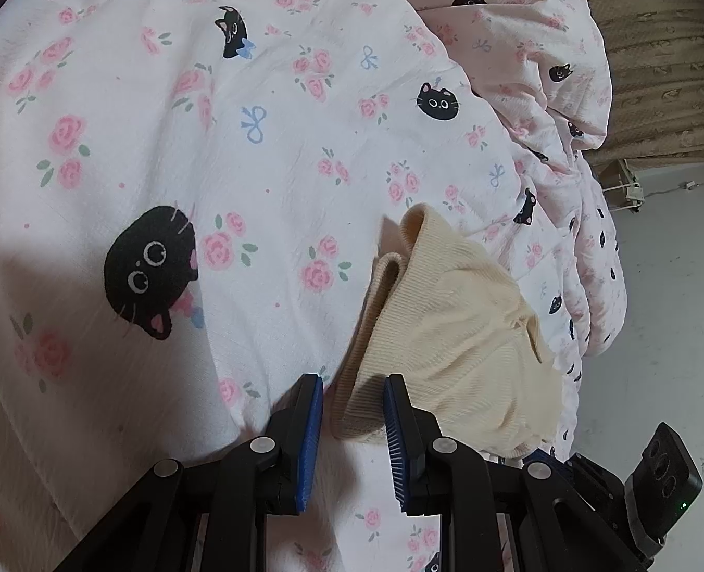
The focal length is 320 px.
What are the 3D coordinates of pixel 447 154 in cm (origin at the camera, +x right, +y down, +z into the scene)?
(6.3, -8.7, 19.1)

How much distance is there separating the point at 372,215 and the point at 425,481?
0.12m

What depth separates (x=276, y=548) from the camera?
0.259 feet

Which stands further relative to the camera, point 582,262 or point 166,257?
point 582,262

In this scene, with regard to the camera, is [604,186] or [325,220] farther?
[604,186]

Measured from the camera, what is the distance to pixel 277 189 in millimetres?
117

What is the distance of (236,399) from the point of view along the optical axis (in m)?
0.09

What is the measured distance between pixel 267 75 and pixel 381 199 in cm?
8.5

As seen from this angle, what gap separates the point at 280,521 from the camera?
0.08 metres

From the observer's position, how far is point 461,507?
2.21 inches

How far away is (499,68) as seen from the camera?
20.8cm

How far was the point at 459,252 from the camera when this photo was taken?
0.17 meters

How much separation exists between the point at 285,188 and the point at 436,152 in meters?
0.12

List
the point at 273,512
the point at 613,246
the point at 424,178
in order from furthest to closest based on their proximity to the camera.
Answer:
the point at 613,246
the point at 424,178
the point at 273,512

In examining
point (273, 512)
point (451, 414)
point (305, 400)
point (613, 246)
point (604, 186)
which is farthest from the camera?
point (604, 186)

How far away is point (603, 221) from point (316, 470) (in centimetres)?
77.7

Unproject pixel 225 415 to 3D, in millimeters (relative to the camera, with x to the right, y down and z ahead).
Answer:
(-35, 35, 78)

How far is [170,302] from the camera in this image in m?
0.07

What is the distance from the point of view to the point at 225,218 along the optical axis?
0.327 ft

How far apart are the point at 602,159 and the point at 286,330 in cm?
227.0

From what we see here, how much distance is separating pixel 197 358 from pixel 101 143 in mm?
67

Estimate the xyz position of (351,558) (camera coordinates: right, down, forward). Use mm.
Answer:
(0, 109, 93)

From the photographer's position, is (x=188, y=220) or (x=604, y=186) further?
(x=604, y=186)
